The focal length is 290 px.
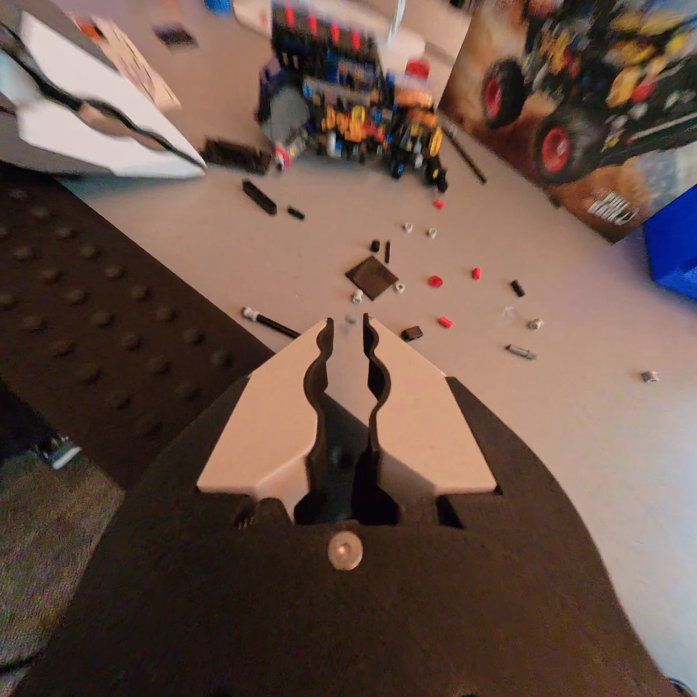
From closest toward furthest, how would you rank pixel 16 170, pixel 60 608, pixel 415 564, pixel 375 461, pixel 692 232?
pixel 415 564 → pixel 375 461 → pixel 16 170 → pixel 692 232 → pixel 60 608

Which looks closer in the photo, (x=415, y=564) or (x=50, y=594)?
(x=415, y=564)

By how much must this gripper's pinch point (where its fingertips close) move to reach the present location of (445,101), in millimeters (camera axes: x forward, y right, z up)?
(196, 115, 279)

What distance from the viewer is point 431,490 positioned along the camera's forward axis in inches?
2.50

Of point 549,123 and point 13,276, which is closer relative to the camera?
point 13,276

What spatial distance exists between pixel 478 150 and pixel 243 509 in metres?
0.43

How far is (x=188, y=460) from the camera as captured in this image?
0.223 feet

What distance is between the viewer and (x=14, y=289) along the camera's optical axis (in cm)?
15.8

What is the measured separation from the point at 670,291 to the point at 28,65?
0.54 metres

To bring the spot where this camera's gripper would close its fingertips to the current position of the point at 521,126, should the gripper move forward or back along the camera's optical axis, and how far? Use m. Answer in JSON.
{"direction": "forward", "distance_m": 0.159}

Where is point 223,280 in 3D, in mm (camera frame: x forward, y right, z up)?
(209, -89, 49)

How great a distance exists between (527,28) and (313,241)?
28.3cm

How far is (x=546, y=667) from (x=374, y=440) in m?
0.04

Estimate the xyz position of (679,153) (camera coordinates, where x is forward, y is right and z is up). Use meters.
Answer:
(0.248, 0.280, 0.165)

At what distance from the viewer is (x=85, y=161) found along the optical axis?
7.35 inches

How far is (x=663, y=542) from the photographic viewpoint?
0.620 feet

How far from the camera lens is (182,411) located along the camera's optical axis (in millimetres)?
150

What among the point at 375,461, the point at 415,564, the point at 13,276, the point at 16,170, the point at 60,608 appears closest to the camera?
the point at 415,564

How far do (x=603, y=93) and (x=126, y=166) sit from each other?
15.51 inches

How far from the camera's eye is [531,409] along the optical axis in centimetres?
21.3

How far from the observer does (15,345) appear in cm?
14.7

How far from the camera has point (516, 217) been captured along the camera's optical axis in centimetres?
30.6

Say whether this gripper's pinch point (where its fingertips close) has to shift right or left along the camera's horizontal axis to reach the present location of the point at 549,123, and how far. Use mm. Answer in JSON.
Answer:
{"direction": "right", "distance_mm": 202}

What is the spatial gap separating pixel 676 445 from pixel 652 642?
134 millimetres

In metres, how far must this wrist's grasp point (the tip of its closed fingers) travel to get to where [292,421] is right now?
0.08

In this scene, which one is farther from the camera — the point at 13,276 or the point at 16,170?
the point at 16,170

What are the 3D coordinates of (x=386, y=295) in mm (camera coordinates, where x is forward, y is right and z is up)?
(232, 30, 42)
